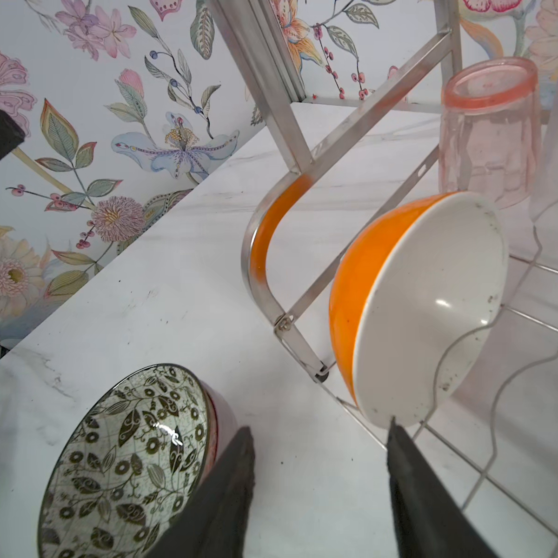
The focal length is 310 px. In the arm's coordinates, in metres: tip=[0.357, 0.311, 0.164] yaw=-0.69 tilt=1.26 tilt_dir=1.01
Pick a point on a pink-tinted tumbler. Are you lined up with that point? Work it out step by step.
Pink-tinted tumbler: at (488, 130)
Going straight down, the gripper lands at: (399, 515)
Offset right in the image ≈ 0.112 m
Offset up in the image ≈ 0.173 m
Image right, in the arm's axes = (cos(yaw), sin(yaw)) = (cos(-0.69), sin(-0.69)) = (0.771, -0.637)
Image up, in the arm's axes = (-sin(yaw), cos(yaw)) = (0.637, 0.771)
Move = offset right × image right + offset up × image up = 0.112 × (0.771, -0.637) + 0.173 × (0.637, 0.771) = (0.197, 0.062) m
Target = tip + move = (0.357, 0.311) + (0.197, 0.062) = (0.554, 0.373) m
Distance to move = √(0.197² + 0.062²) = 0.207 m
Lined up (within 0.02 m)? 0.207 ≥ 0.02, so no
